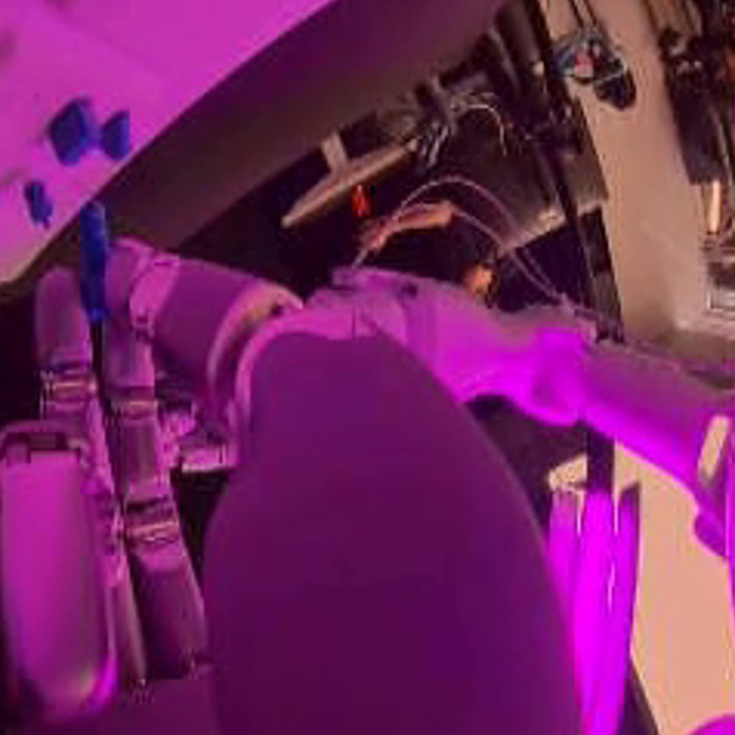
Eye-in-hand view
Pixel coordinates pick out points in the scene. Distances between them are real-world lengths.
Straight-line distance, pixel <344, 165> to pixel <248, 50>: 140.3 centimeters.
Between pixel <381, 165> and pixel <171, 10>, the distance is 148.5 centimeters.
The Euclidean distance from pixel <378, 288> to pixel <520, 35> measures 41.1 centimeters.
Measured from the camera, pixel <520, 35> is 54.2 centimeters away.
